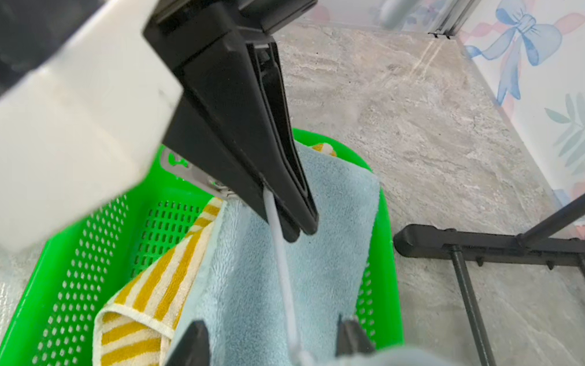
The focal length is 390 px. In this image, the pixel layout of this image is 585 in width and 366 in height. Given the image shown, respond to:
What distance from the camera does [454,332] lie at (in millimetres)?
441

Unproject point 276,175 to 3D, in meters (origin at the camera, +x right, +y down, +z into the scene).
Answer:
(-0.006, -0.003, 0.138)

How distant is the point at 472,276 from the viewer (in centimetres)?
48.1

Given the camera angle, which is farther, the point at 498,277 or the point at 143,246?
the point at 498,277

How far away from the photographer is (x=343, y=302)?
11.83 inches

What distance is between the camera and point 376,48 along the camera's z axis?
65.5 cm

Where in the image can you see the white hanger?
(284, 284)

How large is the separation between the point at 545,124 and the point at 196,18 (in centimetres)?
66.9

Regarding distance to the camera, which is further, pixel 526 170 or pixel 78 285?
pixel 526 170

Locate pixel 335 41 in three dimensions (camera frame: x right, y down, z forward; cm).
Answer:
(7.1, -22.5, 63.2)

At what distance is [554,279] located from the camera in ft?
1.698

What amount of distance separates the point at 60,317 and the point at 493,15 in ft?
2.539

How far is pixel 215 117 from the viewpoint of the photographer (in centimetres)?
12.6

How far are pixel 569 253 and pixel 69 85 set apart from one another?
610mm

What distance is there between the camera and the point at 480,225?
0.525m

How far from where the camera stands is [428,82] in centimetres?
64.9

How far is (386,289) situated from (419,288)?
14.0 cm

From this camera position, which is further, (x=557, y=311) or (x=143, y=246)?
(x=557, y=311)
